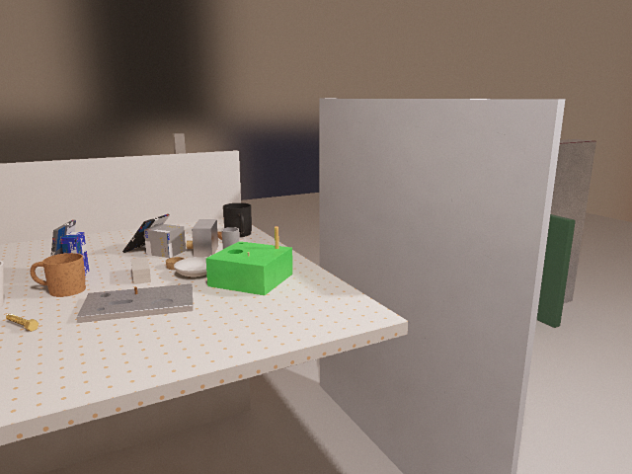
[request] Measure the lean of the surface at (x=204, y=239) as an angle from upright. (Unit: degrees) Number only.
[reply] 0
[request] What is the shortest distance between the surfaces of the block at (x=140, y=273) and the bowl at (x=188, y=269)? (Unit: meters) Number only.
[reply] 0.054
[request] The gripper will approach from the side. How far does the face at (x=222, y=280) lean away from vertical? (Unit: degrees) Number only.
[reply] 0
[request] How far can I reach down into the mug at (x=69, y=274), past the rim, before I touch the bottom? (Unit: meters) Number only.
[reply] 0.066
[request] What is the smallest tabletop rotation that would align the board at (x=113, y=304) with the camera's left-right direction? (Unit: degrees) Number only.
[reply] 14
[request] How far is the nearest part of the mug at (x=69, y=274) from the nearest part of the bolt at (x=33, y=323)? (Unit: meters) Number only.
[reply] 0.112
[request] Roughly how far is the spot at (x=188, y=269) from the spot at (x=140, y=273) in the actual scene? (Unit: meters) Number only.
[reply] 0.116
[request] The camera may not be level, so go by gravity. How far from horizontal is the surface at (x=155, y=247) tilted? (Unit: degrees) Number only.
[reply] 90
